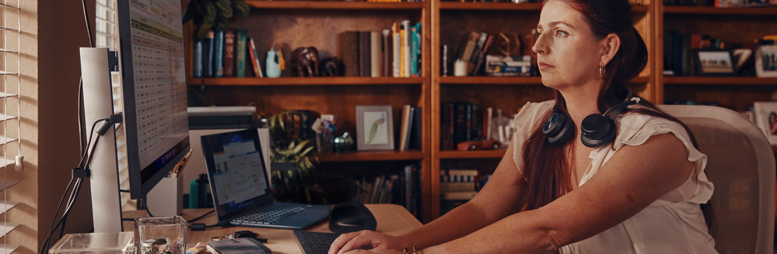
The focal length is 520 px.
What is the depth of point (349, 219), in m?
1.257
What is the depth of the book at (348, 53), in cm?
265.8
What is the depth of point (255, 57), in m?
2.623
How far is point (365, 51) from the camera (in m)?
2.654
